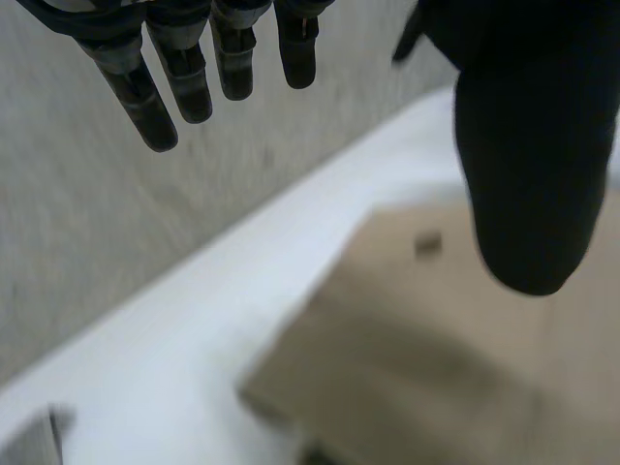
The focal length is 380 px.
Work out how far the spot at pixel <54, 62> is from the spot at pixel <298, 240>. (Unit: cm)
about 39.6 cm
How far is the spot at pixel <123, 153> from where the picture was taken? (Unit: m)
about 0.552 m
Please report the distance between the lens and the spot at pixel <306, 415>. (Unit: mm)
about 244 mm
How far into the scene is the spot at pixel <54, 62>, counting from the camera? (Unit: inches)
about 19.4 in
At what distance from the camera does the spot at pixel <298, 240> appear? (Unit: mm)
about 483 mm
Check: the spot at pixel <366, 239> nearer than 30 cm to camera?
nope
